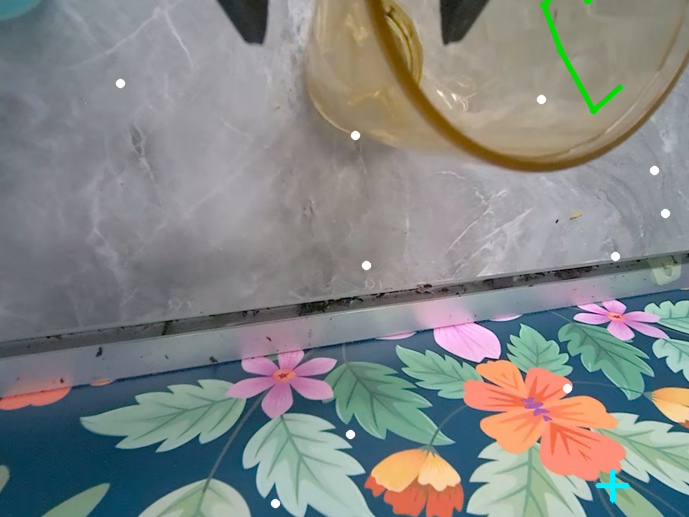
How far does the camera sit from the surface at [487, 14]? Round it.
13 centimetres.
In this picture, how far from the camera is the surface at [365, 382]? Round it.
23 centimetres.
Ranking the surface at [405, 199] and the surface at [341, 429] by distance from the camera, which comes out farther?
The surface at [405, 199].
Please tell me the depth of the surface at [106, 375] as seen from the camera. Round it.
24 centimetres.
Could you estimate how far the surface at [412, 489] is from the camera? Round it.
17 centimetres.
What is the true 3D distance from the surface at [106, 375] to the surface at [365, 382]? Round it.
15 centimetres.
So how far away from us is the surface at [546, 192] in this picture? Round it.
26 centimetres.
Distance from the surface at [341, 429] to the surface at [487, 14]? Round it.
17 centimetres.
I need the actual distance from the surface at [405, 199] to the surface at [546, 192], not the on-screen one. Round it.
10 centimetres.
